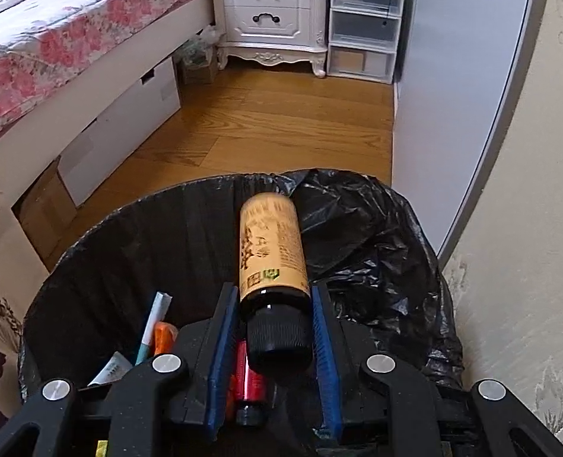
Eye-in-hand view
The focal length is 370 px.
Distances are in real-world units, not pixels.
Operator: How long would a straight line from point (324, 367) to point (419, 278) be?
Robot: 14.8 cm
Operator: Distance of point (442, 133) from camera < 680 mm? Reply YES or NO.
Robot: YES
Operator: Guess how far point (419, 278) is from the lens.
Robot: 21.4 cm
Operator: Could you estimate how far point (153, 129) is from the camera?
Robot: 128.7 cm
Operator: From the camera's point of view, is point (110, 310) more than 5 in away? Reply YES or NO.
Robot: YES
